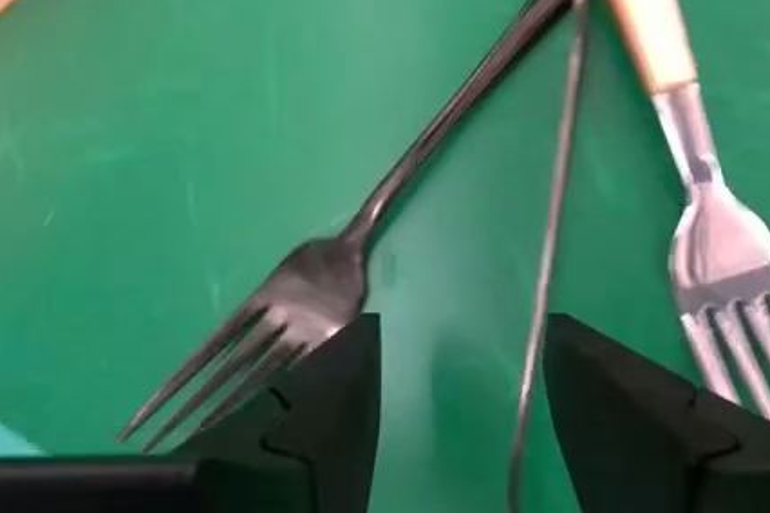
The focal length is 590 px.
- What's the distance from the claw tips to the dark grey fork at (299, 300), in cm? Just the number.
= 5.4
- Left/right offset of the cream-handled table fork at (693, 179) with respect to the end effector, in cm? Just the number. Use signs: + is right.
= 5.6
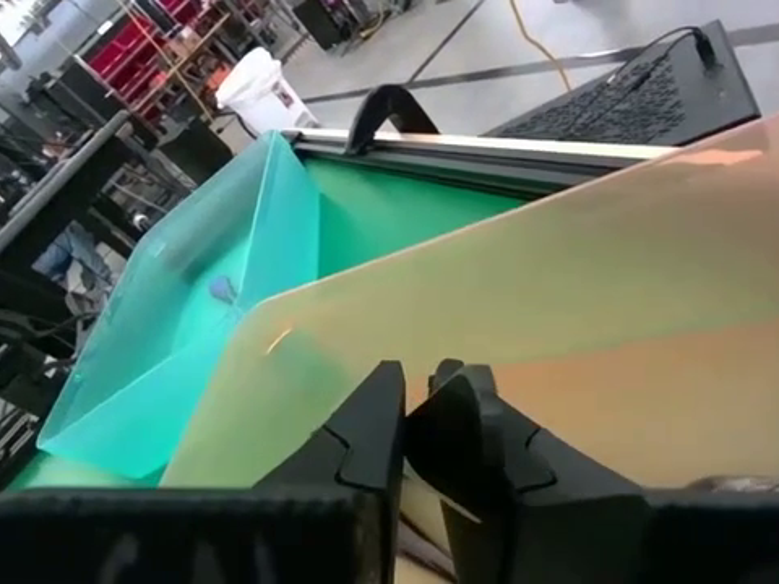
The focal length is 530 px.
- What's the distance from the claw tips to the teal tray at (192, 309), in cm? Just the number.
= 42.8
